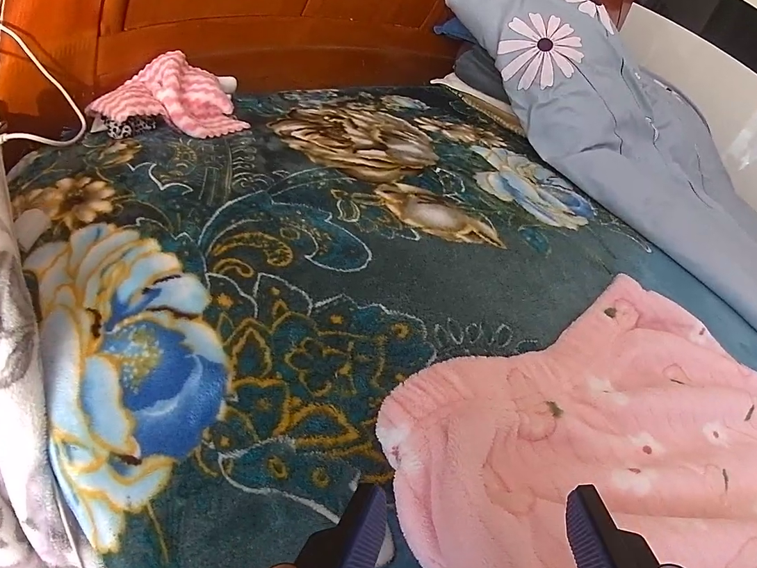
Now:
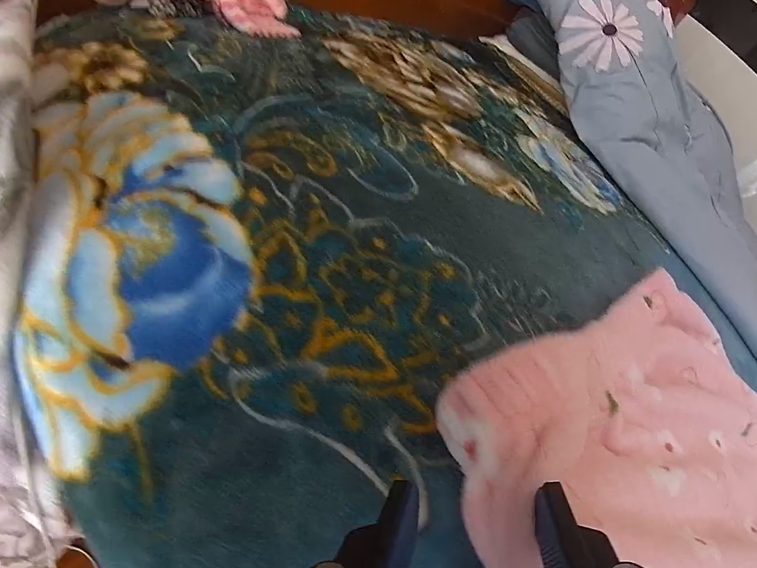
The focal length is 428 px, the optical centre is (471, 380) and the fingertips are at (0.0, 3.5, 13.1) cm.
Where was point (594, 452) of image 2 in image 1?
[543, 464]
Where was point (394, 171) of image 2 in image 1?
[349, 245]
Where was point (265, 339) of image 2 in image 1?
[243, 425]
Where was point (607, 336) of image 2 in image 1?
[547, 354]
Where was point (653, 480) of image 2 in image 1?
[617, 485]
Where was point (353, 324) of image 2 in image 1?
[316, 398]
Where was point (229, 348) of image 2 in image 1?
[215, 437]
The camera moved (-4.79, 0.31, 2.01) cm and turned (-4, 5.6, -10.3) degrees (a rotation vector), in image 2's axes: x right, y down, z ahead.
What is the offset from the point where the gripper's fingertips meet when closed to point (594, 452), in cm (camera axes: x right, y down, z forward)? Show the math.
In image 1: (543, 464)
Lens distortion: small
With the camera's turn undone = (543, 464) rotated by (4, -5.6, 10.3) degrees = (487, 440)
Shift in x = 487 - 594 = -107 px
Pixels from centre = 487 - 471 = 16 px
Depth = (focal length · move right - pixels from centre · move ahead) / shift = (428 · (-4.79) - 16 · 2.01) / (-107) = (-2050.12 - 32.16) / (-107) = -2082.28 / (-107) = 19.5 cm
Right of the camera ≈ 5.8 cm
Down from the camera ≈ 3.4 cm
From the fingertips = (right, down, depth) - fingertips = (5.8, 3.4, 19.5) - (0.0, 3.5, 13.1) = (5.8, -0.1, 6.4) cm
Between the fingers? no
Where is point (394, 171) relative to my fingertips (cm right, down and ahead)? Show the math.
In image 1: (349, 245)
Lens distortion: large, but it mostly cancels out here
With the camera's turn undone = (349, 245) rotated by (4, -5.6, 10.3) degrees = (329, 182)
Shift in x = 329 - 394 = -65 px
Pixels from centre = 329 - 471 = -142 px
Depth = (focal length · move right - pixels from centre · move ahead) / shift = (428 · (-4.79) - (-142) · 2.01) / (-65) = (-2050.12 - (-285.42)) / (-65) = -1764.7 / (-65) = 27.1 cm
Right of the camera ≈ -5.4 cm
Down from the camera ≈ -14.7 cm
From the fingertips = (right, down, depth) - fingertips = (-5.4, -14.7, 27.1) - (0.0, 3.5, 13.1) = (-5.4, -18.2, 14.0) cm
Between the fingers? no
